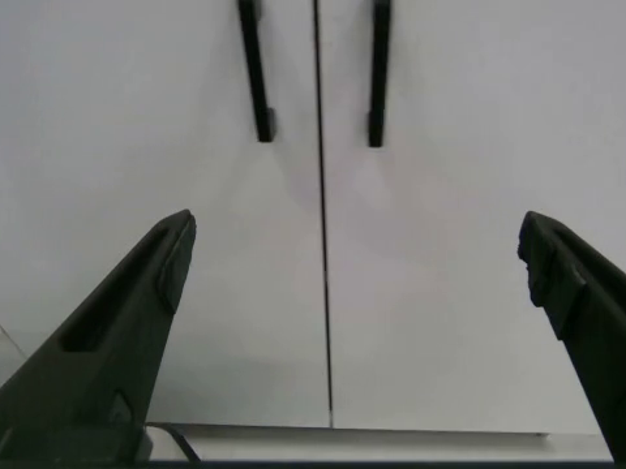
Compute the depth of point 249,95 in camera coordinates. Point 249,95 sits about 29.8 centimeters away.
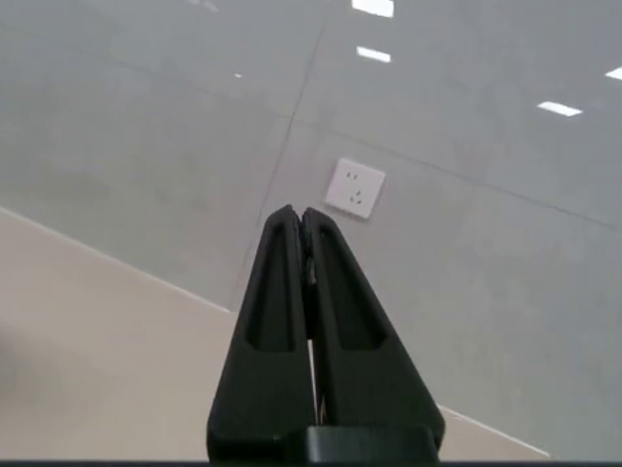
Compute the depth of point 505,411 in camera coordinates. Point 505,411 sits about 72.7 centimeters away.
